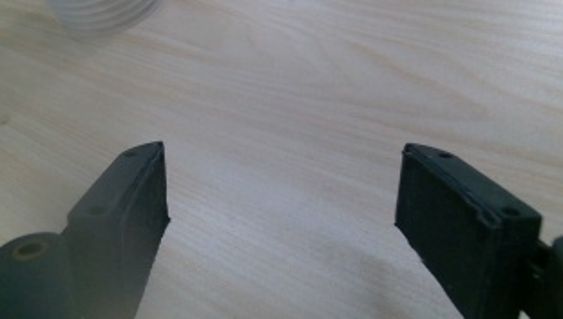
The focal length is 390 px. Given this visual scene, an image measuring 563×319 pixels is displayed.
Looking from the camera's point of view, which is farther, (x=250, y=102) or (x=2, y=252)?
(x=250, y=102)

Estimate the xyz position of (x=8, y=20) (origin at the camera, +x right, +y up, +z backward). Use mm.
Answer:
(-171, 87, -228)

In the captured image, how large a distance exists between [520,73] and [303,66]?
91 mm

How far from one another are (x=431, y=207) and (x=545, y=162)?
8.9 cm

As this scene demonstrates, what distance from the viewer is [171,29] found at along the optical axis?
208 mm

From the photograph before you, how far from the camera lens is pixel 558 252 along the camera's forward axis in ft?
0.224

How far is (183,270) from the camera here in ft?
0.461

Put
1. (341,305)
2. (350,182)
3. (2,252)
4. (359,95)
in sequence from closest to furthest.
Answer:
(2,252) < (341,305) < (350,182) < (359,95)

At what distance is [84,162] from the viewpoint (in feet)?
0.552

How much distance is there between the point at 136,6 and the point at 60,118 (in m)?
0.075

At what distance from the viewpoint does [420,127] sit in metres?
0.163

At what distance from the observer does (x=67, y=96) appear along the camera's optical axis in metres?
0.189

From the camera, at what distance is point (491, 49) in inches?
7.13

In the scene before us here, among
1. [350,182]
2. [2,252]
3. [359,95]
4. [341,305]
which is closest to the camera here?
[2,252]

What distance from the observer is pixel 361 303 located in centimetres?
13.1

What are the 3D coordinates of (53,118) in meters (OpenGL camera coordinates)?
(-0.112, 0.020, -0.183)

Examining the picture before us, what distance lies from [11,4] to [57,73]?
87 mm

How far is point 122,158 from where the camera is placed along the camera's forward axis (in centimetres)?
8.8

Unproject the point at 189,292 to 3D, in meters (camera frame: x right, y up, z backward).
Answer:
(-0.032, -0.046, -0.136)

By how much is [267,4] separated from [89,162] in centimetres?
12.3

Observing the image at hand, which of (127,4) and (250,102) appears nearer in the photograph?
(250,102)

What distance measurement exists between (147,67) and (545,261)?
0.587ft

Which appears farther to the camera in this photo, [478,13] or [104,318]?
[478,13]
